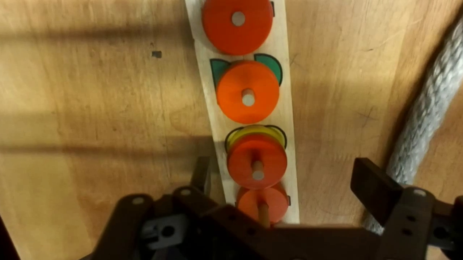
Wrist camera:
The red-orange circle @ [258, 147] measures 4 cm across.
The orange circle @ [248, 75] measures 3 cm across.
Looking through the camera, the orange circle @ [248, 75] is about 14 cm away.
